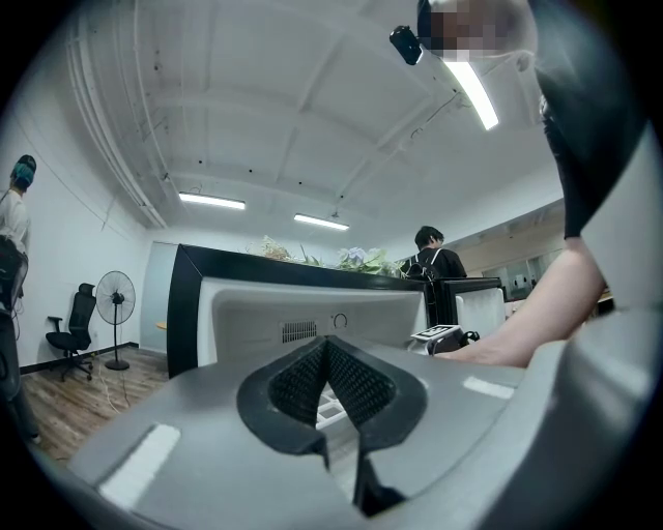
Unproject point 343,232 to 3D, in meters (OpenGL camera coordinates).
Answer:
(0.419, 1.054, -5.235)

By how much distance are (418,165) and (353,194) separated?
66.04 inches

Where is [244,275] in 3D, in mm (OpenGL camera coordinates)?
(-67, -10, -113)

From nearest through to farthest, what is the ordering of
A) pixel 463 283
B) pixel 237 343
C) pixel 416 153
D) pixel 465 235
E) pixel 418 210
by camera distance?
pixel 237 343 → pixel 463 283 → pixel 416 153 → pixel 465 235 → pixel 418 210

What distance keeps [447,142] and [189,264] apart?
12.559 ft

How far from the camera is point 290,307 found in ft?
1.144

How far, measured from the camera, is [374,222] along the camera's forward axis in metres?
5.042

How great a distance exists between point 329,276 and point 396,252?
484.7 cm

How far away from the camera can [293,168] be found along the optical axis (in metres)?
3.031

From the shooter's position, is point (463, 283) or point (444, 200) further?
point (444, 200)

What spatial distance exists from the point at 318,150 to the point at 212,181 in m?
2.469

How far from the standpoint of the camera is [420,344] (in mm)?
207

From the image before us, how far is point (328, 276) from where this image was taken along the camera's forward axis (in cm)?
16.4

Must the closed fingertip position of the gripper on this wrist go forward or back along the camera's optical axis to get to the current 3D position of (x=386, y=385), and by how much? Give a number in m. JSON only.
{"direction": "back", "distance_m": 0.052}

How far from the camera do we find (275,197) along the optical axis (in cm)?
367.0

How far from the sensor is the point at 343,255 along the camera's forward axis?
413 mm

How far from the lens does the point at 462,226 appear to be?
322.4 cm

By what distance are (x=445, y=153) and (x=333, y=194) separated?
2.780 m

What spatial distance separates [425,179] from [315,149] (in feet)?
8.671

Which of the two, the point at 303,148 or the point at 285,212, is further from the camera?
the point at 285,212

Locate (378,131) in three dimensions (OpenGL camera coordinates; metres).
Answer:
(0.853, 2.363, -2.252)

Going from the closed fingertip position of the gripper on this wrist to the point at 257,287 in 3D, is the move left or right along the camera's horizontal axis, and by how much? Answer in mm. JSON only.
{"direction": "left", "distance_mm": 68}

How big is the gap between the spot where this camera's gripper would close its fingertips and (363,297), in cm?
10.1

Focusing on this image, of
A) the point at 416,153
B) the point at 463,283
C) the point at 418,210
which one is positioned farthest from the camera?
the point at 418,210

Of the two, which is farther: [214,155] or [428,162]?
[428,162]

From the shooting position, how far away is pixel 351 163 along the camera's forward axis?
2.965 meters

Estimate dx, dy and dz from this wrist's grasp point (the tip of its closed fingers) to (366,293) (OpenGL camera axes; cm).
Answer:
(3.7, 1.4, -8.7)
